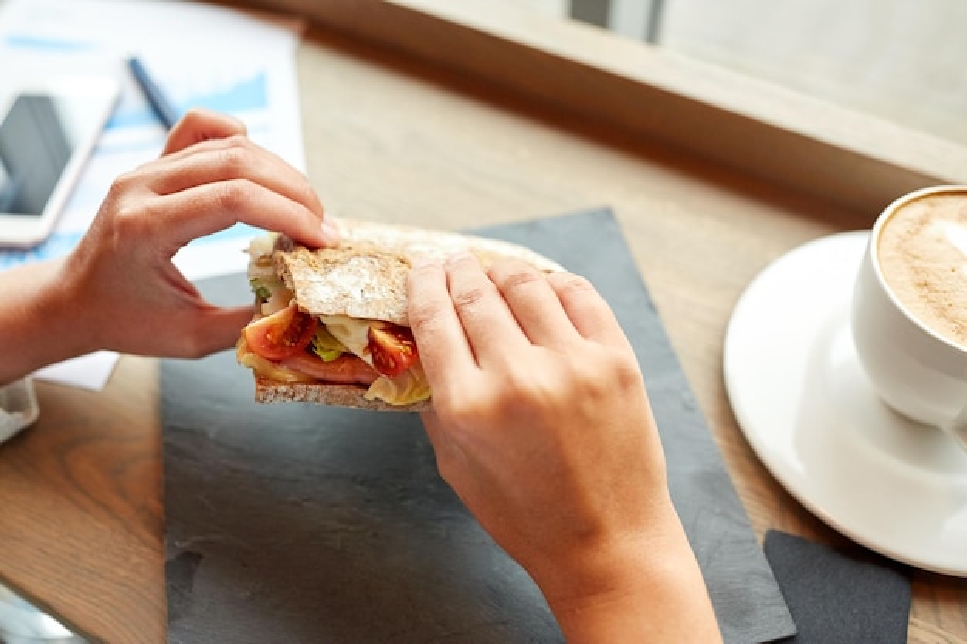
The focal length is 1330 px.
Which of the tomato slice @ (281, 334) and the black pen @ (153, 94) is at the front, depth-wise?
the tomato slice
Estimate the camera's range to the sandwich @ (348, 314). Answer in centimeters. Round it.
58 cm
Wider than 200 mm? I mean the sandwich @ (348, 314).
no
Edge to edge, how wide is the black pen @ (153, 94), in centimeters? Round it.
1 cm
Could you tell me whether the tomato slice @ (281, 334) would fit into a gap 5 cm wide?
yes
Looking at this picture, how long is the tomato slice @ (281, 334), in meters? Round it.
0.03 m
